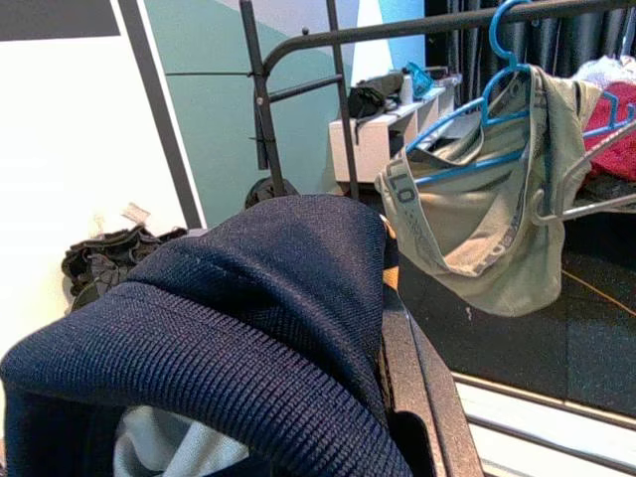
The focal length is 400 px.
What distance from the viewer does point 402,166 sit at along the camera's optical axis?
442 millimetres

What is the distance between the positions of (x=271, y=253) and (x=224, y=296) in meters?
0.011

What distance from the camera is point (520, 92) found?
444 mm

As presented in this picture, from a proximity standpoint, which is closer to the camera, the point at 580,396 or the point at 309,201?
the point at 309,201

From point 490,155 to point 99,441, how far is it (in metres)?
0.472

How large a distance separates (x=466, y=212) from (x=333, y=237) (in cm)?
43.9

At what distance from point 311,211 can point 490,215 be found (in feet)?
1.462

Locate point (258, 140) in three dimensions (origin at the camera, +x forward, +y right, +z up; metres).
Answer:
(0.723, -0.106, 0.168)

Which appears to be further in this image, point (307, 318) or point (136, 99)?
point (136, 99)

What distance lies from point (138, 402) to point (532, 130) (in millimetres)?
484

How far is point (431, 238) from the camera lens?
0.461m

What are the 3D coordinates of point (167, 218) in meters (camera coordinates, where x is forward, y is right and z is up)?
(1.315, -0.492, 0.053)

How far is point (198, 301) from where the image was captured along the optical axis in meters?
0.069

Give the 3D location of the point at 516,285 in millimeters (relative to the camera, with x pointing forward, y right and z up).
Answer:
(507, 252, -65)

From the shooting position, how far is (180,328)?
64 mm

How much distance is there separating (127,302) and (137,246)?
1.125m

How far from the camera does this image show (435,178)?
1.523 feet

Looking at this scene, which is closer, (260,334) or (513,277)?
(260,334)

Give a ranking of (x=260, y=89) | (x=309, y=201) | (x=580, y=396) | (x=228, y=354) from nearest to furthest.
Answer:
(x=228, y=354)
(x=309, y=201)
(x=260, y=89)
(x=580, y=396)

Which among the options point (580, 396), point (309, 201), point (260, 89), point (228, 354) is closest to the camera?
point (228, 354)

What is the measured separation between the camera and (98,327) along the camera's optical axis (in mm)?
67

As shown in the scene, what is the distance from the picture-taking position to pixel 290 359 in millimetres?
62

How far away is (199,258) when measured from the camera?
70 mm
